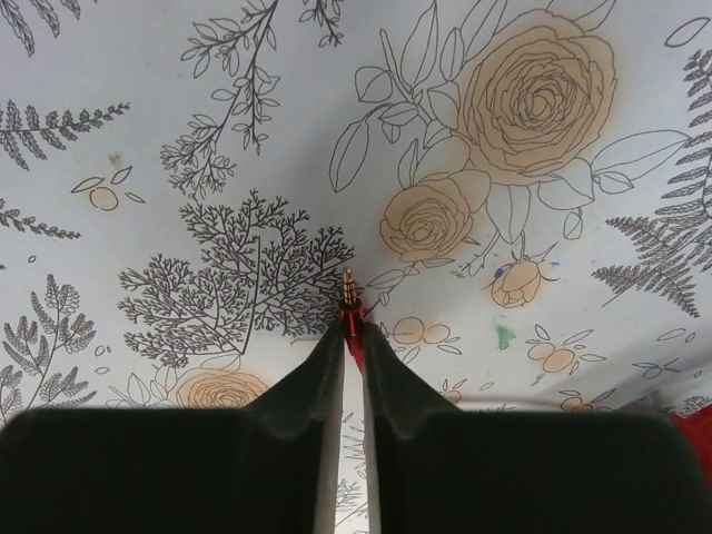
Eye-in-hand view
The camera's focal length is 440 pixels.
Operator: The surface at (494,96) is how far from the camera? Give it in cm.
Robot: 10.7 cm
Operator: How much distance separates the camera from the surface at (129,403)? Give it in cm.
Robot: 16.9 cm
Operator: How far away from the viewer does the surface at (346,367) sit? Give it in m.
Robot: 0.160 m
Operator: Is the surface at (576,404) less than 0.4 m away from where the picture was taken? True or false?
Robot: true
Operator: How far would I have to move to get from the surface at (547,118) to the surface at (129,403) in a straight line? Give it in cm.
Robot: 17.4 cm
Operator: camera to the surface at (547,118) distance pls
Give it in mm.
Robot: 111 mm
